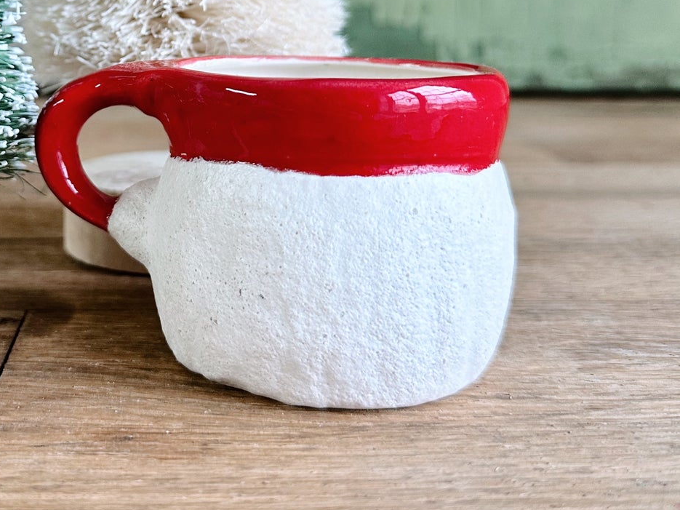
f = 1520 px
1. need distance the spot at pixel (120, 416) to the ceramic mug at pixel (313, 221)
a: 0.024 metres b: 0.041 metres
b: 0.041 metres
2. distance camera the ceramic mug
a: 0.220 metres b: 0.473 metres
a: 0.220 metres
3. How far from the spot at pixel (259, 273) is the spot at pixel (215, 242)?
0.008 metres
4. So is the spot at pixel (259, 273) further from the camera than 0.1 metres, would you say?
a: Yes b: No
a: Yes
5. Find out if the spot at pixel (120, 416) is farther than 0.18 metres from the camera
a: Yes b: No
a: Yes
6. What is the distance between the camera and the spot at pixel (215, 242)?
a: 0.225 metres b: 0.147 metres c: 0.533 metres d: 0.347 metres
a: 0.225 metres
